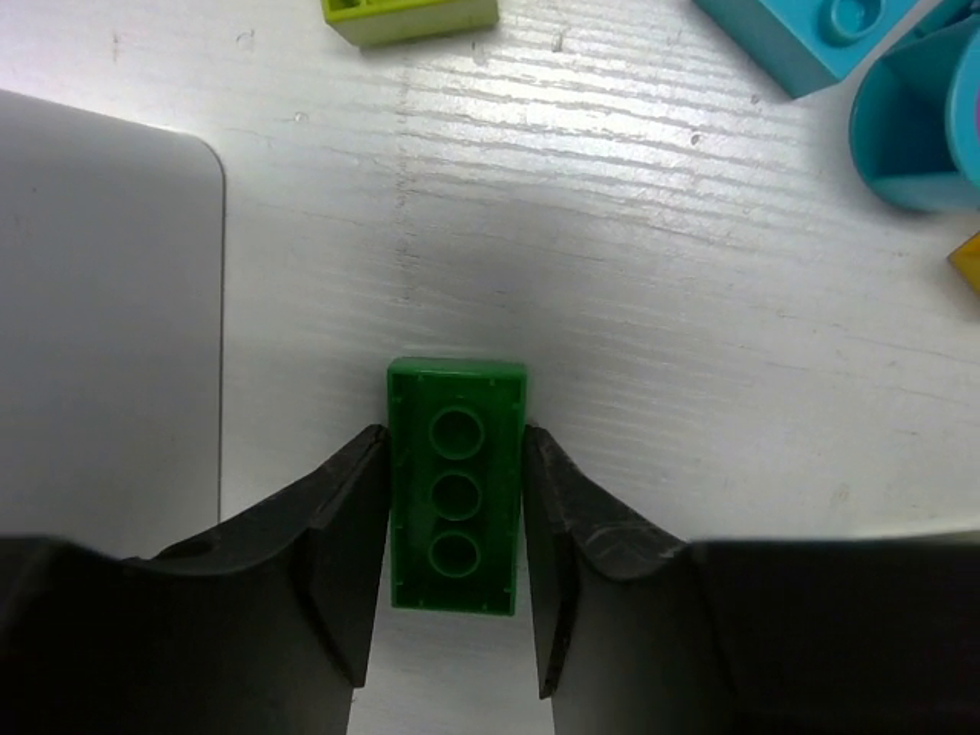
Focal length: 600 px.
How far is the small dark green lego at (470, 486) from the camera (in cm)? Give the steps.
Physical size ≈ 2.8 cm
Edge pixels: (393, 482), (520, 489)
Size in pixels = sqrt((520 - 393)^2 + (489 - 482)^2) = 127 px
Distance = focal length * physical size / size in pixels = 600 * 2.8 / 127 = 13.2 cm
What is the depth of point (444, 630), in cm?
16.8
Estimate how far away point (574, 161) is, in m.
0.13
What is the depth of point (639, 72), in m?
0.12
